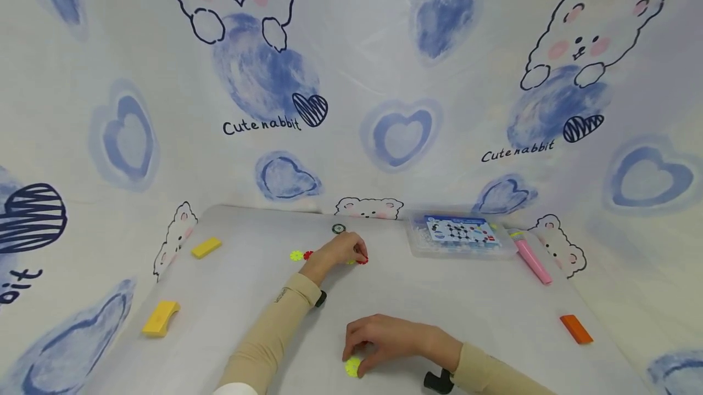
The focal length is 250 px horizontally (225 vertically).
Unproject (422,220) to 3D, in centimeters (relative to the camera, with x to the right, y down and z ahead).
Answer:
(19.5, 7.5, 73.2)

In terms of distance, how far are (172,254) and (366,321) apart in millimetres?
463

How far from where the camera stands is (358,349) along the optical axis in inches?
19.29

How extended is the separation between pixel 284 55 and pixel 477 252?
0.679 m

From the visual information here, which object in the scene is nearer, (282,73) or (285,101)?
(282,73)

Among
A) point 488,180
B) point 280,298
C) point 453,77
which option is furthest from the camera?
point 488,180

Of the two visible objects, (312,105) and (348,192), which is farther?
(348,192)

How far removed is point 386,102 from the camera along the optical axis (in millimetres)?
458

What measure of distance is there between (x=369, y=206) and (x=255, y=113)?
15.82 inches

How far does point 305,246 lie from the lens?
67.1 centimetres

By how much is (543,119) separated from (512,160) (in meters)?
0.125

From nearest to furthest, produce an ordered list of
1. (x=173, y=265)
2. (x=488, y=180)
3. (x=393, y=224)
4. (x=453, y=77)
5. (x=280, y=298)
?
(x=280, y=298), (x=453, y=77), (x=173, y=265), (x=488, y=180), (x=393, y=224)

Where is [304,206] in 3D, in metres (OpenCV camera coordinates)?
(-0.147, 0.030, 0.751)

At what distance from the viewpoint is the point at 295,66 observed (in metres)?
0.414

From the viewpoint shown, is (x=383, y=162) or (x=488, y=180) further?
(x=488, y=180)

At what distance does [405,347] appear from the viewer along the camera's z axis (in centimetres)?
41.4

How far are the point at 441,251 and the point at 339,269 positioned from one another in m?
0.280

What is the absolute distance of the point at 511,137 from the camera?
2.004 ft

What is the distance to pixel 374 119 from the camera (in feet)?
1.557

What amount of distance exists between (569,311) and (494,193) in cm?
35.4

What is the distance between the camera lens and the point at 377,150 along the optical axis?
0.533m

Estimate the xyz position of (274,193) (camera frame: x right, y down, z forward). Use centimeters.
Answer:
(-22.2, -1.1, 70.3)

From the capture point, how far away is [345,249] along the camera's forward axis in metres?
0.558
